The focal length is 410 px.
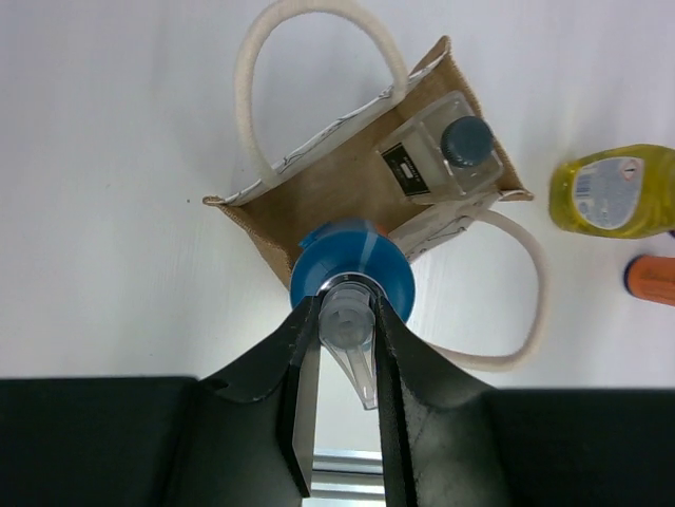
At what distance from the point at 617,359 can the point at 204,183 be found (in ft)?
1.815

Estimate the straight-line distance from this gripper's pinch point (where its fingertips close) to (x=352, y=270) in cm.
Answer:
2.5

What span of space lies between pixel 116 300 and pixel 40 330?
0.268 feet

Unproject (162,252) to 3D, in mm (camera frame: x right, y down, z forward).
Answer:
(-191, -1, 436)

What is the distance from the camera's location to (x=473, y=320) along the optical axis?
0.494 metres

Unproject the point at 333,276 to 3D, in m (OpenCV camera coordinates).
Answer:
(-0.004, 0.009, 0.166)

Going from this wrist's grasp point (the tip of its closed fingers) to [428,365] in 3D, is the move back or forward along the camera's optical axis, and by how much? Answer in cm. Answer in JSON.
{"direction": "back", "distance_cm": 6.5}

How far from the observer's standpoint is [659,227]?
36.8cm

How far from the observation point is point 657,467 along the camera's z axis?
1.16 inches

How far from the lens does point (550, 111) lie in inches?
19.07

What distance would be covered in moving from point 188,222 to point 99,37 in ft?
0.663

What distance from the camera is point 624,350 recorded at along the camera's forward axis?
528mm

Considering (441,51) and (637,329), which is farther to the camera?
(637,329)

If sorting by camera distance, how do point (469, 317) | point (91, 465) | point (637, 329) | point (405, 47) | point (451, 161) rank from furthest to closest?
point (637, 329), point (469, 317), point (405, 47), point (451, 161), point (91, 465)

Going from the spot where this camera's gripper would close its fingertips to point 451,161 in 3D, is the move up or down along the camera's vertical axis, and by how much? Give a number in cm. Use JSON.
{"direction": "up", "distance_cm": 8.6}

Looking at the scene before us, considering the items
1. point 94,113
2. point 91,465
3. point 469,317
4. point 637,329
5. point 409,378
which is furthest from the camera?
point 637,329

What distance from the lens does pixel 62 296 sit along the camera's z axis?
0.425 meters

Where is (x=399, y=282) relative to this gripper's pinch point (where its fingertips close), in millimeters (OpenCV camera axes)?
(23, -7, 25)

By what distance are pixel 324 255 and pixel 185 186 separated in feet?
1.020

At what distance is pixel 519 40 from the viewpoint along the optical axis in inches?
18.57

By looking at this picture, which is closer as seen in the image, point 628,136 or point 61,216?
point 61,216

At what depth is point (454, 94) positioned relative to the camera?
0.996ft

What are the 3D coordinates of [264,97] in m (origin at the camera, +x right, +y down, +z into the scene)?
(-0.084, -0.166, 0.437)

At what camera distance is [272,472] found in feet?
0.216

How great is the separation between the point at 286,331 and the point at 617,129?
21.79 inches

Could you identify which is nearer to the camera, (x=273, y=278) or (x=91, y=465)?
(x=91, y=465)

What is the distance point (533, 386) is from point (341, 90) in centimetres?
42.2
